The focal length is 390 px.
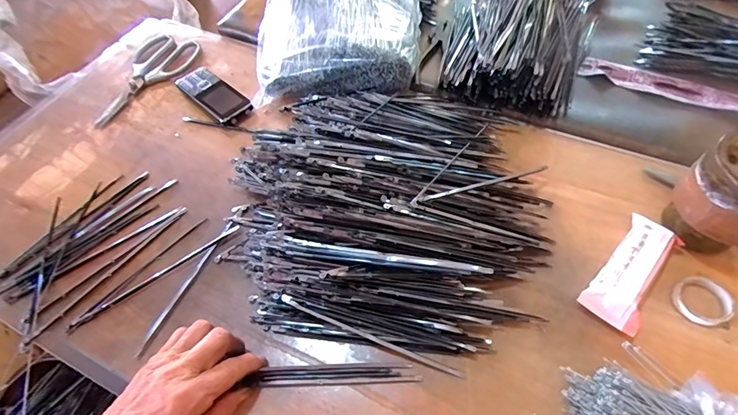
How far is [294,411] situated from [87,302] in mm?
243

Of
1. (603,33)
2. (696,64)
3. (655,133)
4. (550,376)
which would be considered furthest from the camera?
(603,33)

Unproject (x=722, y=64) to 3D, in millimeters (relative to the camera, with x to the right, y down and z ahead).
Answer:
(477, -193, 526)

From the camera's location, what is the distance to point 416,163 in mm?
402

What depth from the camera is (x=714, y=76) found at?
0.53 m

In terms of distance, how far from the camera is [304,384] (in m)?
0.35

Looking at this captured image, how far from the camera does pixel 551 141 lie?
0.51 metres

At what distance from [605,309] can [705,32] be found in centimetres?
47.9

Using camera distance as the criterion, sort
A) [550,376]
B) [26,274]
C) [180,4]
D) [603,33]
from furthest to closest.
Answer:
[180,4] → [603,33] → [26,274] → [550,376]

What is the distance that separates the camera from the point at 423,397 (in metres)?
0.34

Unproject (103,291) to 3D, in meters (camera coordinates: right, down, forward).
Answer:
(-0.277, 0.087, 0.406)

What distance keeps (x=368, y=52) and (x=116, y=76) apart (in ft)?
1.31

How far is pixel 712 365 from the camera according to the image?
1.147 ft

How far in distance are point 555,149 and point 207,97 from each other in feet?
1.55

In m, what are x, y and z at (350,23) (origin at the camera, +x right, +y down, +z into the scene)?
(-0.025, -0.249, 0.526)

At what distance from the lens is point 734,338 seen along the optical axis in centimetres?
36.2

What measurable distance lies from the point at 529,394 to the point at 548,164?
26.9cm

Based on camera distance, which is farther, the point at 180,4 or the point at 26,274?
the point at 180,4

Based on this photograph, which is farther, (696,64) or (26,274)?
(696,64)

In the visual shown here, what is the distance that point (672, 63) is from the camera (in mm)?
541

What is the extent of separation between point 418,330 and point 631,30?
0.56 metres

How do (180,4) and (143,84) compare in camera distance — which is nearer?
(143,84)

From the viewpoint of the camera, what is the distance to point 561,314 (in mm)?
380
